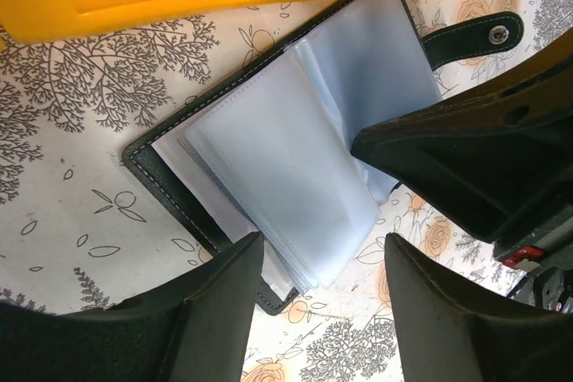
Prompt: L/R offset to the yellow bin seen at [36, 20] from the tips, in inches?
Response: Left 2.7 in.

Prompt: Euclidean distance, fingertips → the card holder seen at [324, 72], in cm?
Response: 7.8 cm.

